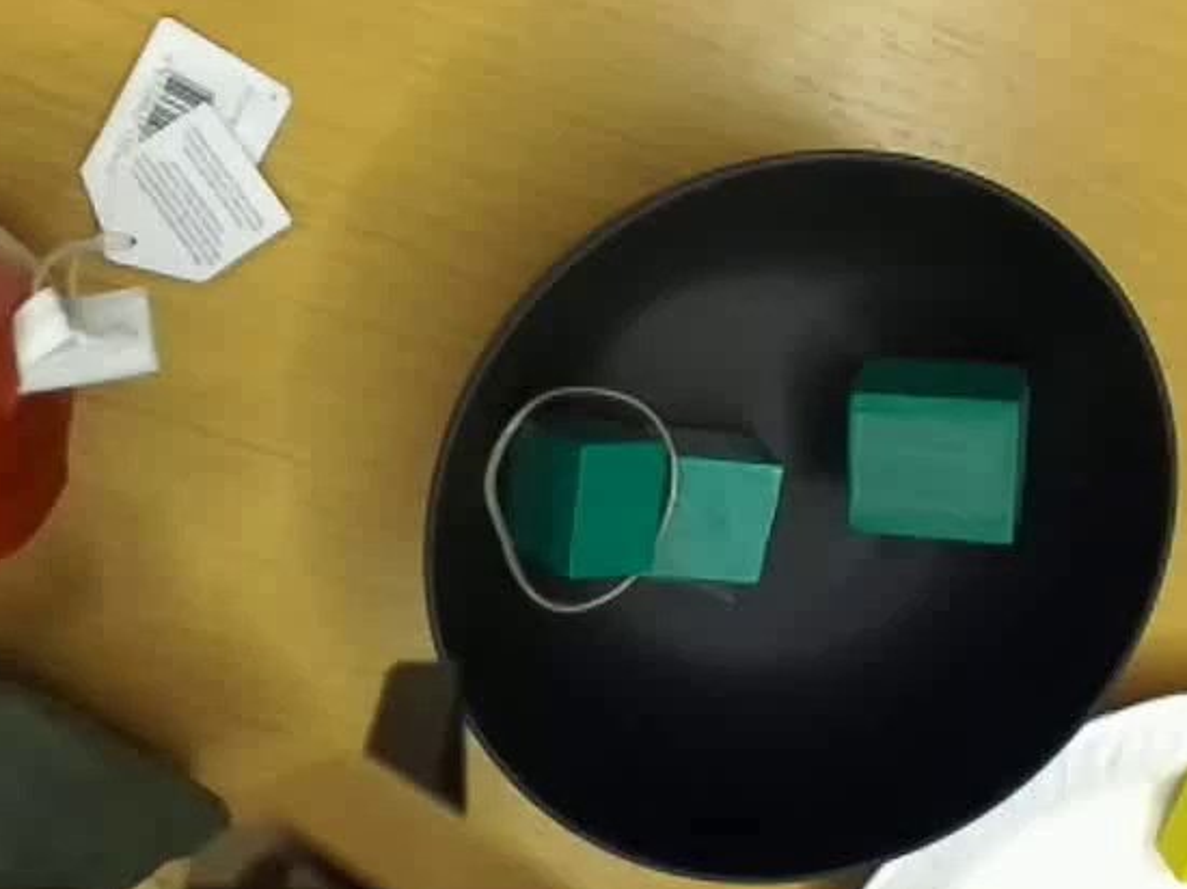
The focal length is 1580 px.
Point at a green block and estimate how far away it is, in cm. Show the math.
Position in the image: (937, 411)
Opposite edges: (929, 539), (942, 360)
Size in the image = sqrt((942 - 929)^2 + (539 - 360)^2) = 179 px
Real size: about 4.3 cm
Distance = focal length * real size / size in the image = 1580 * 4.3 / 179 = 38.0 cm
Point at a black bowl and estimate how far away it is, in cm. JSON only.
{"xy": [765, 730], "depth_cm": 41.3}
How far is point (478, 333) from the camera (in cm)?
38.4
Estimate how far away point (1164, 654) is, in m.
0.446
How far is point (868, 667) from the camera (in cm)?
41.3
